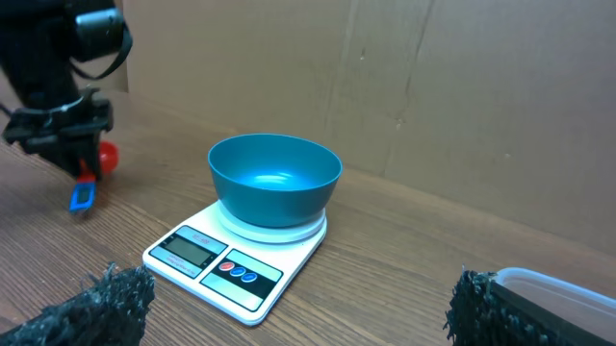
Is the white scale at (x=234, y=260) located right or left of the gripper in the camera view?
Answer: left
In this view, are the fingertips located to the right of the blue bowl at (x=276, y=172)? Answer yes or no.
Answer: Yes
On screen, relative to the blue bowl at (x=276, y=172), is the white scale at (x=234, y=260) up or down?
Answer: down
